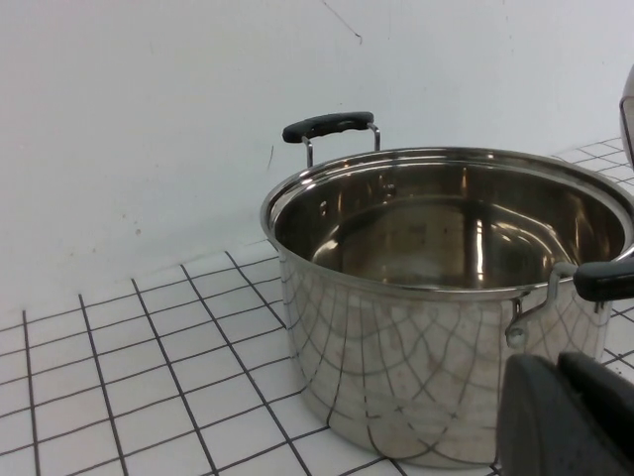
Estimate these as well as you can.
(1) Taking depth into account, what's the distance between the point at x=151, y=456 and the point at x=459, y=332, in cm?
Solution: 21.2 centimetres
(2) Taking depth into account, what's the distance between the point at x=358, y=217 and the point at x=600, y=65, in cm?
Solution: 55.9 centimetres
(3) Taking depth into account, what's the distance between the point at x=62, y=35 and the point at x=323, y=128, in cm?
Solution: 22.0 centimetres
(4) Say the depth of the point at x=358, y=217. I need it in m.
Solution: 0.497 metres
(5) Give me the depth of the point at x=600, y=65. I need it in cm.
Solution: 84.9 centimetres
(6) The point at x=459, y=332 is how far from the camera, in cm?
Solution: 31.1 centimetres
